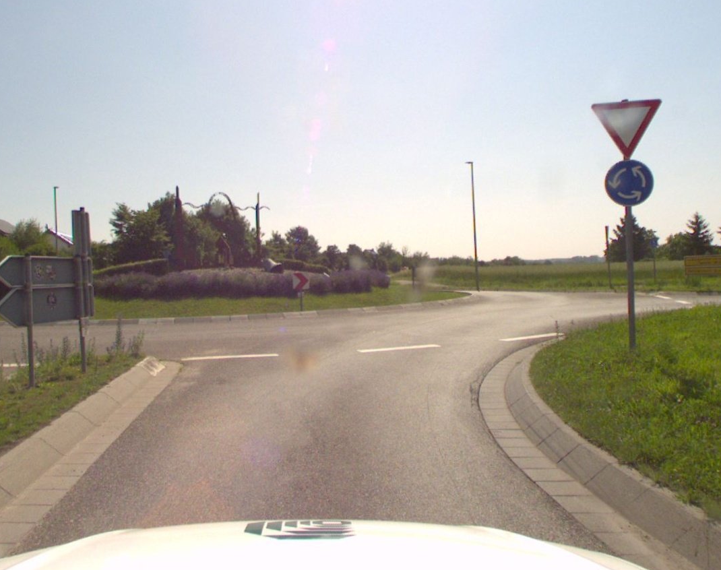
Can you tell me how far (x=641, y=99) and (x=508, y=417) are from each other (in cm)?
471

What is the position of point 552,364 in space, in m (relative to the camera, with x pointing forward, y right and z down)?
(8.28, 2.26, 0.95)

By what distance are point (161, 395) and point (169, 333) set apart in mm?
7114

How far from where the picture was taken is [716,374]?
7.32 m

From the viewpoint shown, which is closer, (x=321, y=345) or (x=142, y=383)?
(x=142, y=383)

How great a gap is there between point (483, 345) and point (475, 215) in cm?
3196

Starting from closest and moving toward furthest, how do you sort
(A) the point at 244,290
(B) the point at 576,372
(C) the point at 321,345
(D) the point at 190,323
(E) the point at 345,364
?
1. (B) the point at 576,372
2. (E) the point at 345,364
3. (C) the point at 321,345
4. (D) the point at 190,323
5. (A) the point at 244,290

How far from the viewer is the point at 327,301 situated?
22085 mm

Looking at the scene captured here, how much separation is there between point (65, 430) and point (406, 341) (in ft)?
26.1

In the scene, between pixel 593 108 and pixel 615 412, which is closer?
pixel 615 412

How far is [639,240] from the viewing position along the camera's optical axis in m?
37.9

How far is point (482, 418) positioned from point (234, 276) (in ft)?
53.9

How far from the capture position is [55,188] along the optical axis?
42342 millimetres

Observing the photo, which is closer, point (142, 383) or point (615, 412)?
point (615, 412)

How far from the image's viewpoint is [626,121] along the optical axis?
8.85 metres

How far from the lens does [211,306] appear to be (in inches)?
804

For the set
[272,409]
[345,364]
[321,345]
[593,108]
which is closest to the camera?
[272,409]

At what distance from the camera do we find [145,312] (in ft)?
65.9

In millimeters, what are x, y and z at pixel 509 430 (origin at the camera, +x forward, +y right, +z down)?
(6272, 1324, 1330)

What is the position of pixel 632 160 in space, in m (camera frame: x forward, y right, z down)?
(8.85, 3.43, -1.58)

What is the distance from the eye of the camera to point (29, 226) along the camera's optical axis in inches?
2046

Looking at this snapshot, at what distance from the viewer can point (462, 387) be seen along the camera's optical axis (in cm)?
835

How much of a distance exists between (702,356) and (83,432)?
7215 mm
